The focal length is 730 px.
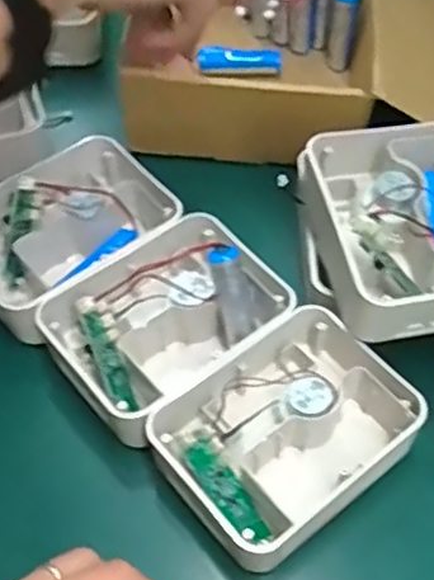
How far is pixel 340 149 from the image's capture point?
44.9cm

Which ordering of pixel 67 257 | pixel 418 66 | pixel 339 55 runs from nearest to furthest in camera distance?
pixel 67 257
pixel 418 66
pixel 339 55

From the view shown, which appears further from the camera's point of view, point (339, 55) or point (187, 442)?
point (339, 55)

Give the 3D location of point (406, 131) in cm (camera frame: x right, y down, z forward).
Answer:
(11.6, -9.7, 44.8)

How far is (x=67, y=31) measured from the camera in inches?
23.54

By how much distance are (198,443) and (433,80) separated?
33.1cm

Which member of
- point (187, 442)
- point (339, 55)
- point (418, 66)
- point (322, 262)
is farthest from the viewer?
point (339, 55)

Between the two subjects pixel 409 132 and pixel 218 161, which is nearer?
pixel 409 132

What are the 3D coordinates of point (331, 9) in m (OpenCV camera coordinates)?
(0.093, -0.223, 0.598)

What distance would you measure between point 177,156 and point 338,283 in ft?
0.63

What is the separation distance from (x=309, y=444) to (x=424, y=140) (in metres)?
0.20

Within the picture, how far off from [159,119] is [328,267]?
0.18 m

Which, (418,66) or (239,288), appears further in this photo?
(418,66)

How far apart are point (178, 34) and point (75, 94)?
17.6 centimetres

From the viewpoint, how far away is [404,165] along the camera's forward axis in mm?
438

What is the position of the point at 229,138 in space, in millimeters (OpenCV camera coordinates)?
(9, -106, 529)

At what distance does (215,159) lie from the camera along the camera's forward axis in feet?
1.82

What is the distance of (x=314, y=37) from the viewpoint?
63.0cm

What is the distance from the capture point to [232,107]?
508 millimetres

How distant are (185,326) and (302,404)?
99mm

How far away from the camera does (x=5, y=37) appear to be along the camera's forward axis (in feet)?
1.28

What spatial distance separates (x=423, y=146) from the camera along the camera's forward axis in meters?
0.45

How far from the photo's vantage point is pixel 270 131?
1.704 feet
